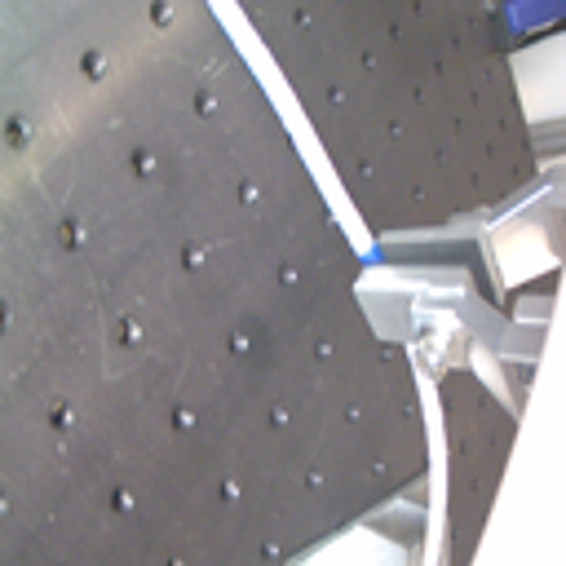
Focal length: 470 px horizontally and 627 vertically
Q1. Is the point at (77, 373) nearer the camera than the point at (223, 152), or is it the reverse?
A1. The point at (77, 373).

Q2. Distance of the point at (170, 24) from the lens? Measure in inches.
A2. About 5 inches.

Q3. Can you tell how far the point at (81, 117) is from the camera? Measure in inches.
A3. About 4 inches.

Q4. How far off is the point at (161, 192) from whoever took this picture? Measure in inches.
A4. About 5 inches.

